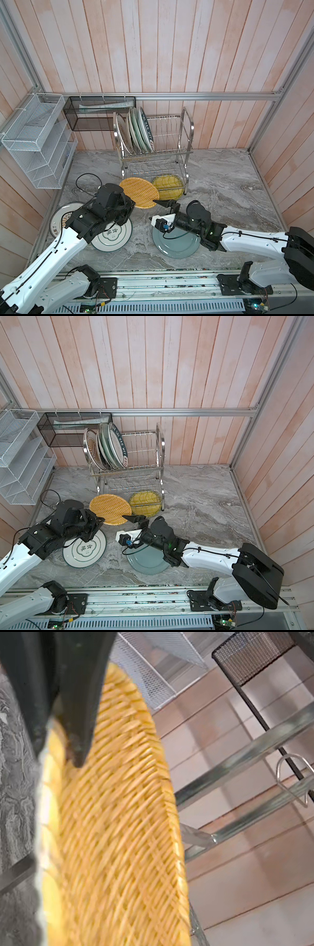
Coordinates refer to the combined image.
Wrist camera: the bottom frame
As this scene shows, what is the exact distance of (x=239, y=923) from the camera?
0.649 meters

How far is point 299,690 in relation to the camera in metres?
0.708

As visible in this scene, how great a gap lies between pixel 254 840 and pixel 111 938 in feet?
1.768

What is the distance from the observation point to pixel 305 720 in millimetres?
314

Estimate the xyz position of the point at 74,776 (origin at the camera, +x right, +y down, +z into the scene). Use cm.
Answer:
(-3.2, -0.4, 14.5)

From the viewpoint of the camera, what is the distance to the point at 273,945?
0.622 m

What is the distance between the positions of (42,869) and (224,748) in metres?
0.650

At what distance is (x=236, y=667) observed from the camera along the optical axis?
0.661 meters

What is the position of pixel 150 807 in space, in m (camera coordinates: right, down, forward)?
(-0.006, 0.009, 0.229)

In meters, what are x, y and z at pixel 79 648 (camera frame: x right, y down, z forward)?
(-0.021, -0.034, 0.100)

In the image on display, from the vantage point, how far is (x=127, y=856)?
7.72 inches

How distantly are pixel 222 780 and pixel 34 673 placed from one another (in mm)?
248

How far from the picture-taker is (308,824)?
64.6 centimetres

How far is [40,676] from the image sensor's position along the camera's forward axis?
0.107 m

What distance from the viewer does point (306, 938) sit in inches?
23.99
